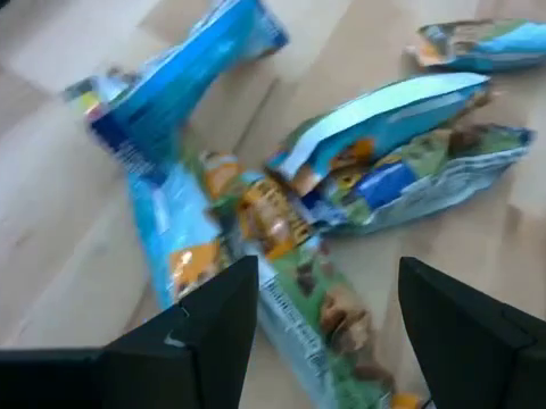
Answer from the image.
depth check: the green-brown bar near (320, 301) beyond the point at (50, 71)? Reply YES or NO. NO.
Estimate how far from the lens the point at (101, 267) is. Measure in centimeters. Depth: 15.2 centimeters.
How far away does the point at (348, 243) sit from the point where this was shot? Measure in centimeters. I'd estimate 17.1 centimeters.
